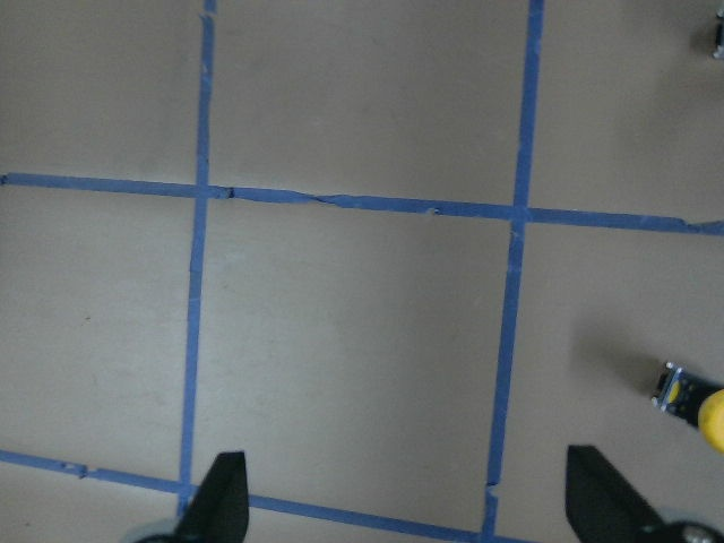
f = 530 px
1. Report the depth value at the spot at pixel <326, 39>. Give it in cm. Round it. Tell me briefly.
The depth is 38cm.
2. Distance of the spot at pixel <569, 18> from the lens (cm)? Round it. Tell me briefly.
Approximately 35cm.
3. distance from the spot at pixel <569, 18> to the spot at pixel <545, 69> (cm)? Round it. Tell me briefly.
Straight line: 4cm.
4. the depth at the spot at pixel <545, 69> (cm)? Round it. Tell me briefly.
It's about 36cm away.
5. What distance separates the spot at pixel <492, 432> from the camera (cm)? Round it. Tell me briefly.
Roughly 38cm from the viewpoint.
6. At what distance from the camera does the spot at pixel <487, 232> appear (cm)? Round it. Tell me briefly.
Close to 37cm.
